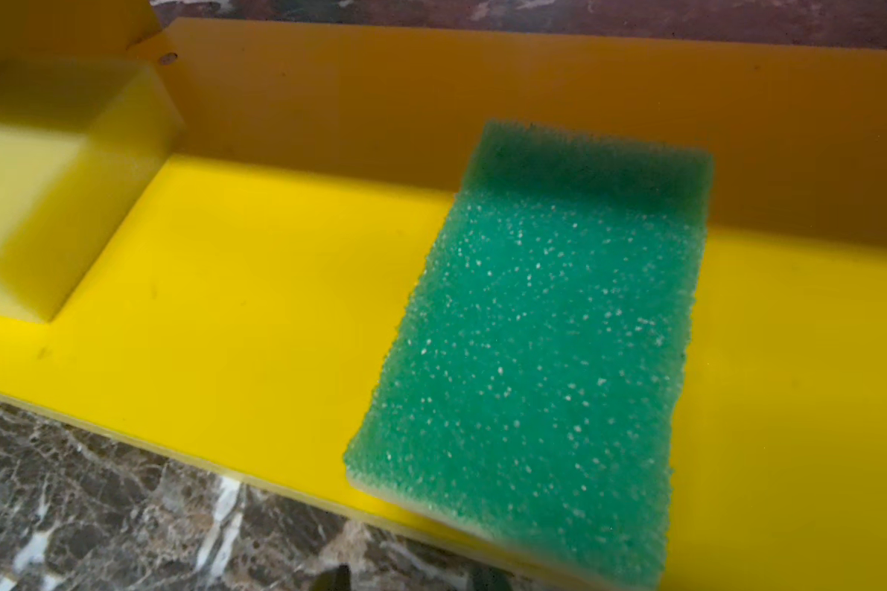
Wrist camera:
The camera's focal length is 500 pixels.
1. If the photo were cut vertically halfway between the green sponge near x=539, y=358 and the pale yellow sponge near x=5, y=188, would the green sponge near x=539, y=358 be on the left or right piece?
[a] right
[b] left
a
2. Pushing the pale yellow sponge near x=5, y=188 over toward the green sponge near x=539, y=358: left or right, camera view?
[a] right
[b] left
a
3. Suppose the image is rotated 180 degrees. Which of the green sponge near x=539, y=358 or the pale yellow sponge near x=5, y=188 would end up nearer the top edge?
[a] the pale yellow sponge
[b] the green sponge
b
